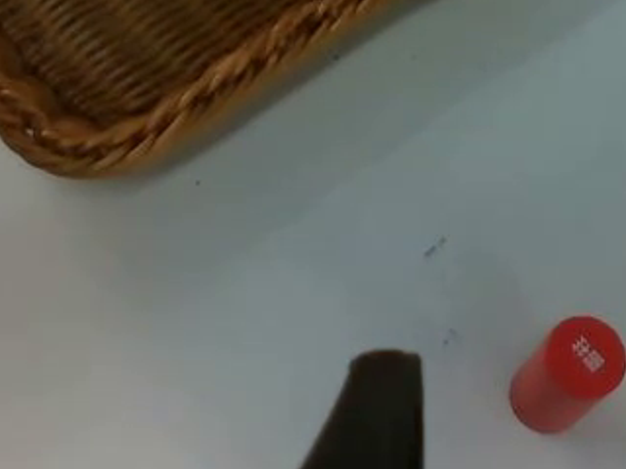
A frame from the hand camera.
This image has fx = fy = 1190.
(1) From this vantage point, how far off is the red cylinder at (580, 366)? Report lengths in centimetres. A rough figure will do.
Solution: That's 40cm.
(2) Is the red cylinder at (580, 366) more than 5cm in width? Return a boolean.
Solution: False
